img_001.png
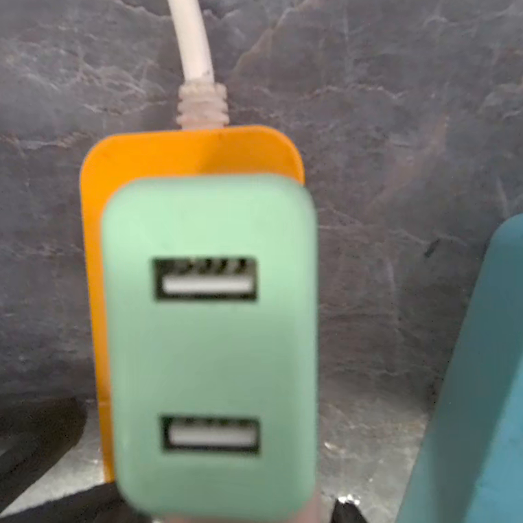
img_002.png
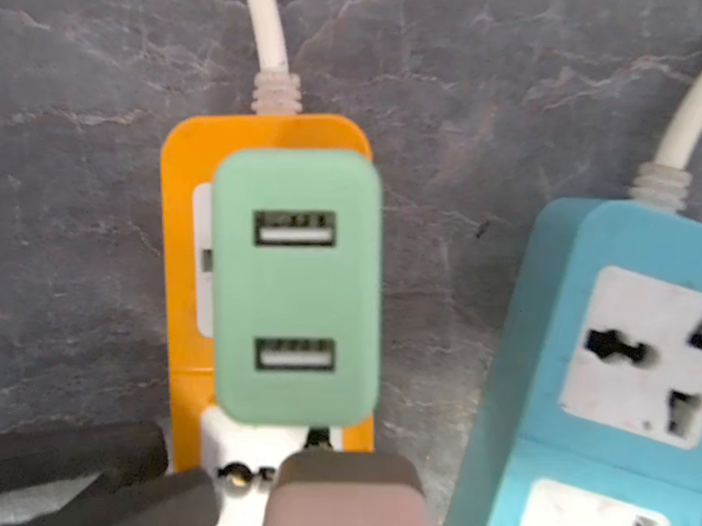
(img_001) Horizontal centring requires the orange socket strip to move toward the right.
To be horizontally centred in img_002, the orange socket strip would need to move right.
